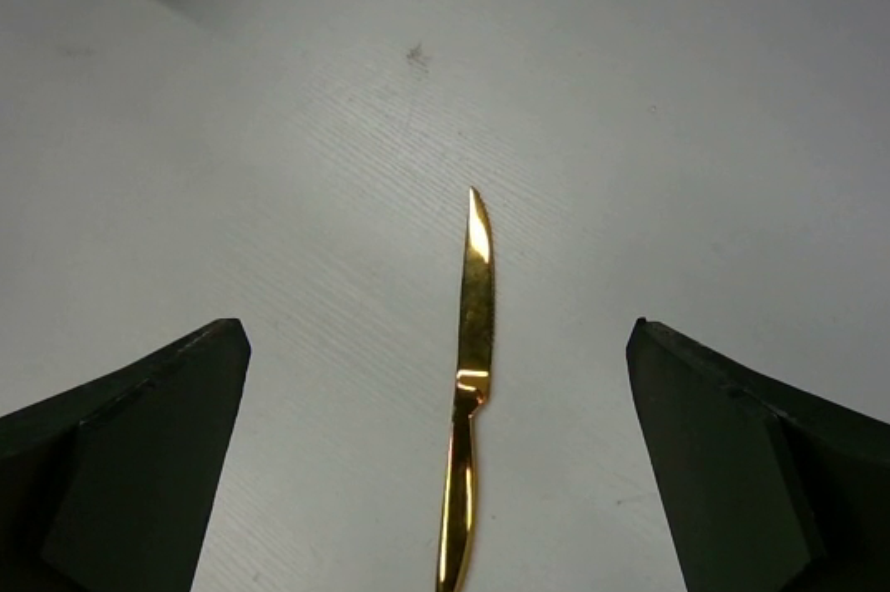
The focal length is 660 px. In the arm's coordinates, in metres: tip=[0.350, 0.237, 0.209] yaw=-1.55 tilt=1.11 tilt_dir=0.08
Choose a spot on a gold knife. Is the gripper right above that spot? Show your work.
Gold knife: pixel (477, 282)
Going straight down, the gripper lands at: (486, 377)
Error right in the image ≈ -0.004 m
Error up in the image ≈ 0.051 m
Image right, in the arm's axes = (cos(yaw), sin(yaw)) = (cos(-1.55), sin(-1.55)) = (0.021, -1.000)
Image up, in the arm's axes = (-sin(yaw), cos(yaw)) = (1.000, 0.021)
Move = error right × image right + error up × image up = -0.004 × (0.021, -1.000) + 0.051 × (1.000, 0.021) = (0.051, 0.005) m
Target = tip + move = (0.350, 0.237) + (0.051, 0.005) = (0.401, 0.242) m
Distance to move = √(0.051² + 0.005²) = 0.051 m
Lined up (within 0.02 m)? 0.051 ≥ 0.02, so no
